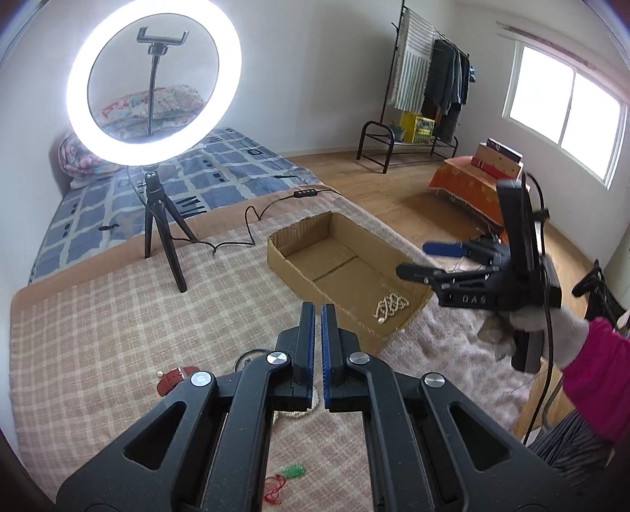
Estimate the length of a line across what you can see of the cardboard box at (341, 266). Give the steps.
Physical span: about 27.1 cm
Edge pixels: (292, 224), (407, 322)
Span in pixels = sqrt((407 - 292)^2 + (322 - 224)^2) = 151 px
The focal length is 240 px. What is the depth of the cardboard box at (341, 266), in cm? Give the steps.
Distance from the camera = focal length * physical span / span in pixels = 240 * 27.1 / 151 = 43.1 cm
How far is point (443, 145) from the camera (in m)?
2.49
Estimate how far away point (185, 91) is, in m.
0.77
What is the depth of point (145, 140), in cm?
25.9
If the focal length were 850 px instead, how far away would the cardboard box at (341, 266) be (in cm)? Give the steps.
Distance from the camera = focal length * physical span / span in pixels = 850 * 27.1 / 151 = 152.5 cm
